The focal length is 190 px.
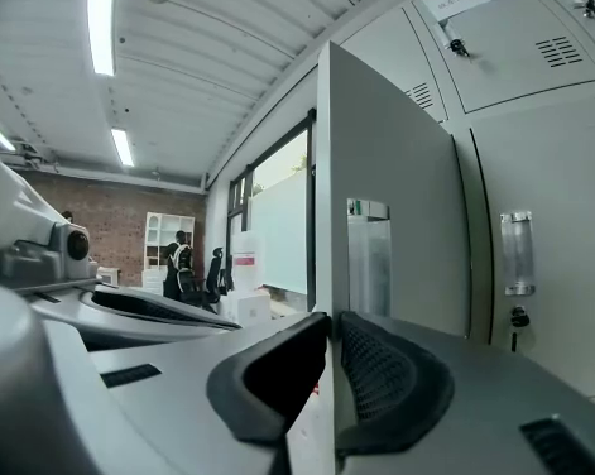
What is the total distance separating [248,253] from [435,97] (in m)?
1.54

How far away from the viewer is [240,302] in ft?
4.83

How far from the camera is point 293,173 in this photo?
2115 millimetres

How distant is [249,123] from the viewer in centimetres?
213.1

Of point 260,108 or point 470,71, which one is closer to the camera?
point 470,71

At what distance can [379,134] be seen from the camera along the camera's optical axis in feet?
0.40

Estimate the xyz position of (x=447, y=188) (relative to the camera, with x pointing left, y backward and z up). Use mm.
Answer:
(-178, -178, 56)

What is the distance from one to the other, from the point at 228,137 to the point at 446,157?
10.542 ft

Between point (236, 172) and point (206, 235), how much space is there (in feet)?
5.45

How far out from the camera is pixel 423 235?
139 millimetres

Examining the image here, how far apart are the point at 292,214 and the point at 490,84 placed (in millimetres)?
1906

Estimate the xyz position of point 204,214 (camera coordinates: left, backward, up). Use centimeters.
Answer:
(216.8, -431.1, 50.1)

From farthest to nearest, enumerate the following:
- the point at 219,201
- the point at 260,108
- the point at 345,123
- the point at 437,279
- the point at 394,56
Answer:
the point at 219,201 > the point at 260,108 > the point at 394,56 > the point at 437,279 > the point at 345,123

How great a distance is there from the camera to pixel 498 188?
0.17m

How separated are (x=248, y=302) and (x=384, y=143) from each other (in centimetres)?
156.3

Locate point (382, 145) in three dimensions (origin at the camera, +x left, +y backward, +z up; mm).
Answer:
(-62, -124, 69)

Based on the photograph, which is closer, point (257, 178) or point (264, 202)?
point (264, 202)

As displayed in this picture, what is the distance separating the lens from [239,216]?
3.43 metres

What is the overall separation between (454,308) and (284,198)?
208.5 cm

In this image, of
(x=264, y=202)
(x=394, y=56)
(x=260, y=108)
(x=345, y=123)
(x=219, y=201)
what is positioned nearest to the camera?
(x=345, y=123)

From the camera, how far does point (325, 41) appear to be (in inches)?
40.15

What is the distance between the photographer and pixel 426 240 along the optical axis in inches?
5.54

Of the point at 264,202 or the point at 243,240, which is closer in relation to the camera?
the point at 243,240
